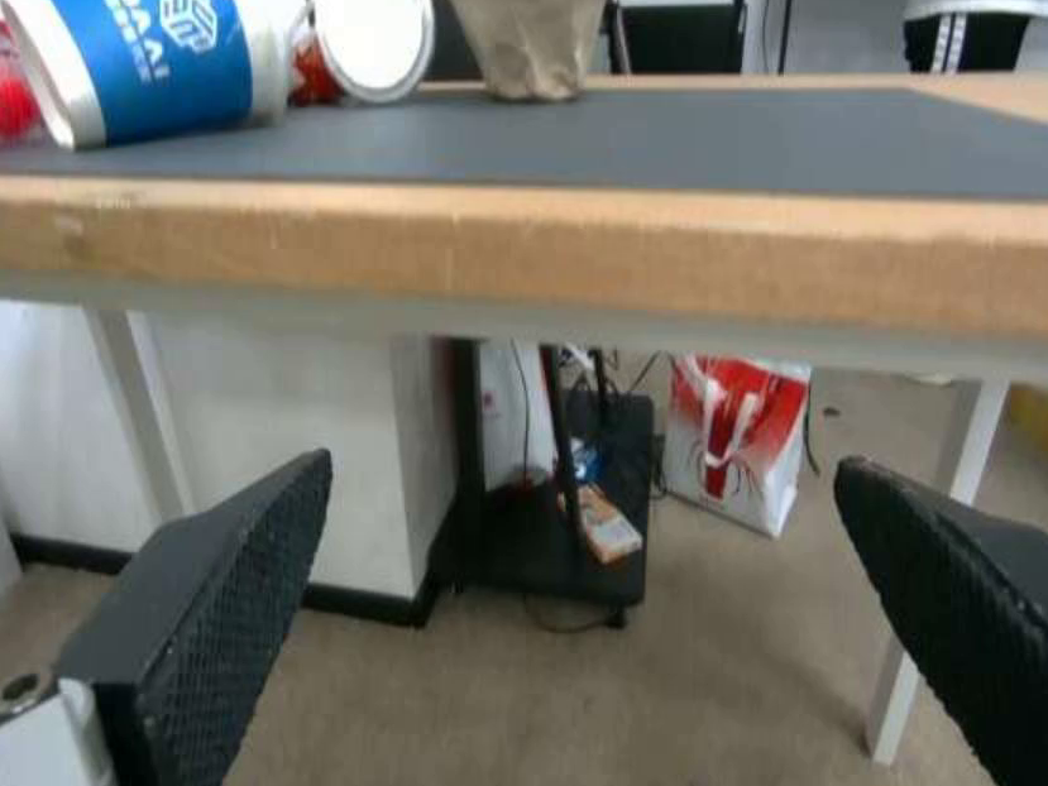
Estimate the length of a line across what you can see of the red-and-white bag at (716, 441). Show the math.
True span ≈ 29.0 cm
Edges: (666, 436), (802, 452)
Span in the image = √((802 - 666)² + (452 - 436)²) = 137 px
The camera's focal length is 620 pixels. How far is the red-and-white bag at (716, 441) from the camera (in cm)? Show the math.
Distance from the camera = focal length · true span / span in the image = 620 · 29.0 / 137 = 131.2 cm
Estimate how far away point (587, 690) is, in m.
1.052
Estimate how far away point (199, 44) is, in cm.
32.7
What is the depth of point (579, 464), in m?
1.396
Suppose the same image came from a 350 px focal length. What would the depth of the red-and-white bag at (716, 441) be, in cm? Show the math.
Distance from the camera = focal length · true span / span in the image = 350 · 29.0 / 137 = 74.1 cm
